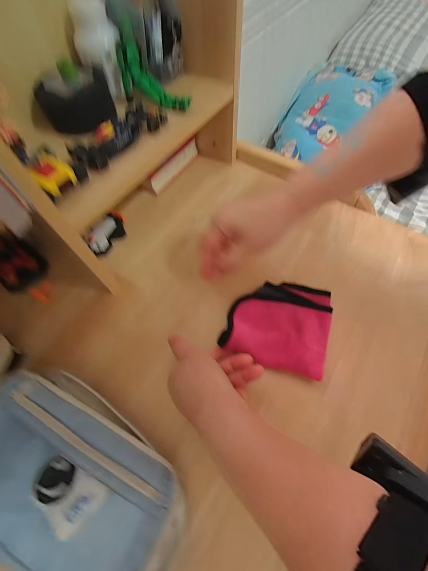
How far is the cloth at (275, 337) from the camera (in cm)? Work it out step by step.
Endpoints: (227, 314), (328, 338)
Actual span ≈ 12.8 cm
Apparent span = √((328 − 227)² + (338 − 314)²) = 104 px
Focal length ≈ 260 px
Depth = focal length × actual span / apparent span = 260 × 12.8 / 104 = 32.0 cm
